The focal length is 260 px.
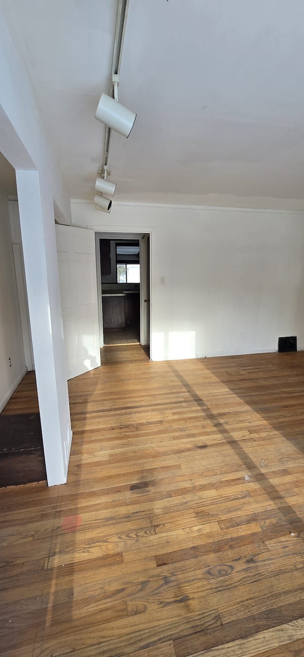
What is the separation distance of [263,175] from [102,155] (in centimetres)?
172

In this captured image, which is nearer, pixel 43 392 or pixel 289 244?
pixel 43 392

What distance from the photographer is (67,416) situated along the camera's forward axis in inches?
85.8

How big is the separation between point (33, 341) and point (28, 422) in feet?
3.17

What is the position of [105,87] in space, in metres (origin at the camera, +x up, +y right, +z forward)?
(1.37, -0.26, 1.45)

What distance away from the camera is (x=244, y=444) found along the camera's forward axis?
2.21m

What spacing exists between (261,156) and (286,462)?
103 inches

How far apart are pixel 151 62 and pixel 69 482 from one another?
101 inches

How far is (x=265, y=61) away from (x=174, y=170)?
1.40 metres

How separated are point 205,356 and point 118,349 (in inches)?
65.1

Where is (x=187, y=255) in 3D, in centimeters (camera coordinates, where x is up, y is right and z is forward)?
(118, 57, 413)

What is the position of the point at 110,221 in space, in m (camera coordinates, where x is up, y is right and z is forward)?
(1.61, -0.62, 3.83)

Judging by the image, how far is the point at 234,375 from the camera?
366 cm

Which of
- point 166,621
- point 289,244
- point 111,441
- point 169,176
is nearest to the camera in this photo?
point 166,621

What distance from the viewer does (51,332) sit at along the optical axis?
158 cm

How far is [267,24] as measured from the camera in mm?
1081

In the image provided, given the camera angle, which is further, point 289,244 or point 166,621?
point 289,244

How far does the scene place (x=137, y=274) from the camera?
1003 cm

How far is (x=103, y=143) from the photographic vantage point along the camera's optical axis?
6.66 feet

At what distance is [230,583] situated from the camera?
47.7 inches

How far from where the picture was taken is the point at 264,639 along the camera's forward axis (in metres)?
1.03

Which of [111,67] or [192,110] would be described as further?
[192,110]

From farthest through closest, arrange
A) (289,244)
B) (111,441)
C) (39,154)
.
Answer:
1. (289,244)
2. (111,441)
3. (39,154)
